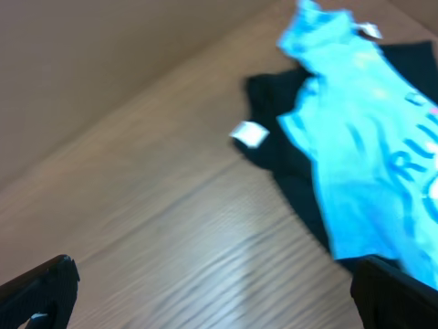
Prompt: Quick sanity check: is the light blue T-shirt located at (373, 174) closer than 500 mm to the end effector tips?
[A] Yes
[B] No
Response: A

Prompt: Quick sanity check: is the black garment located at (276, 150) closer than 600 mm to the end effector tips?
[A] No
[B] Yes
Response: B

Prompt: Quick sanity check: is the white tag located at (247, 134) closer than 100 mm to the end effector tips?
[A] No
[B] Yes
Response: A

